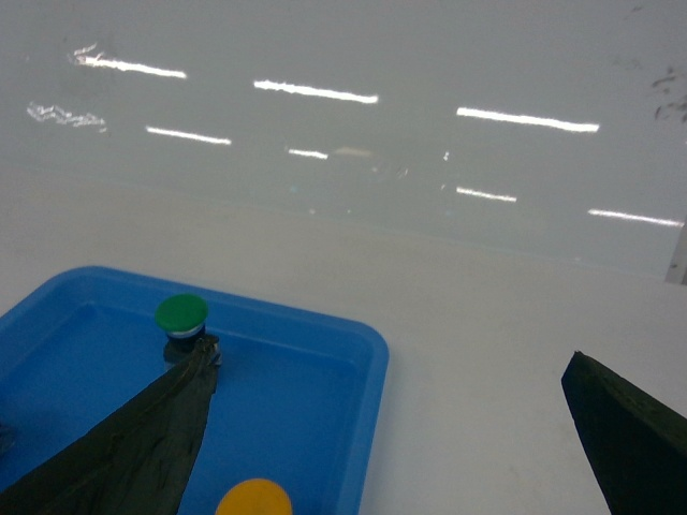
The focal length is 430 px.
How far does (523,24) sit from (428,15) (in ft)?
0.358

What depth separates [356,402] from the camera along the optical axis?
1.129 ft

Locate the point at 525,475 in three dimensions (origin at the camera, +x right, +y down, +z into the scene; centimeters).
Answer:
(13.1, 15.9, 32.9)

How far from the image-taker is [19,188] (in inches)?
24.13

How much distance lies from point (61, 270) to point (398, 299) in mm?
371

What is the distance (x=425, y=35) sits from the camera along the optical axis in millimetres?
516

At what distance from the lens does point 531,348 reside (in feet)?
1.425

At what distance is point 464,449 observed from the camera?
341mm

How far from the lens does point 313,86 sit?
0.554 m

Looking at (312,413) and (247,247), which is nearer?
(312,413)

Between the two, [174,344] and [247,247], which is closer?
[174,344]

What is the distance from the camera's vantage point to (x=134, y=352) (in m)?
0.385

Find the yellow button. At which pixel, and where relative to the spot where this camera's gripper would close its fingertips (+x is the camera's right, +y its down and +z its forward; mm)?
(254,498), offset (-61, 97, 122)

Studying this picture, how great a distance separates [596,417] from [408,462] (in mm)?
265

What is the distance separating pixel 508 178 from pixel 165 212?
45.6 centimetres

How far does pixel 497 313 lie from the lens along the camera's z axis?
469 mm

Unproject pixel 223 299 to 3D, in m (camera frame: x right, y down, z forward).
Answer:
(-0.122, 0.030, 0.404)

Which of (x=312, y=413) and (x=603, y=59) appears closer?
(x=312, y=413)
